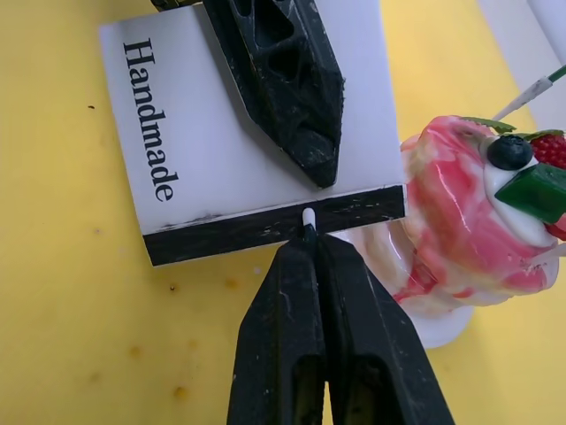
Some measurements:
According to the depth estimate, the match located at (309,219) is 104 millimeters from the camera.
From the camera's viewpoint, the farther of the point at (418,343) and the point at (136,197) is the point at (136,197).
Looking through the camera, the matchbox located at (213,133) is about 102 millimeters away.
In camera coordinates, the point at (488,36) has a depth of 399 millimeters.
